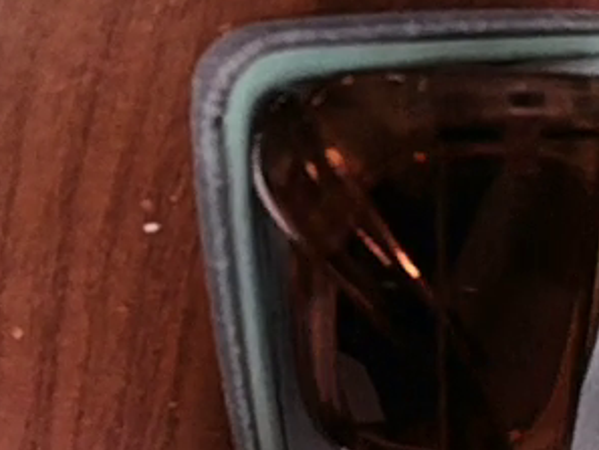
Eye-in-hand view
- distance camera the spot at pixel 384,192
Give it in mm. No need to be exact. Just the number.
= 71
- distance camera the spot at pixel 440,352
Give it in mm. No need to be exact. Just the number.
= 78
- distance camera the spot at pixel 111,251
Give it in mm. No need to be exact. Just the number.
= 85
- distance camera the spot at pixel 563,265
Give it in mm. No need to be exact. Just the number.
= 75
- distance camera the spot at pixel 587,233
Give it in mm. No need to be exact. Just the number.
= 75
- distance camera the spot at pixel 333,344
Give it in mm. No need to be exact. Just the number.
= 83
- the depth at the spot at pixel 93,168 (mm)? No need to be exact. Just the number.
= 80
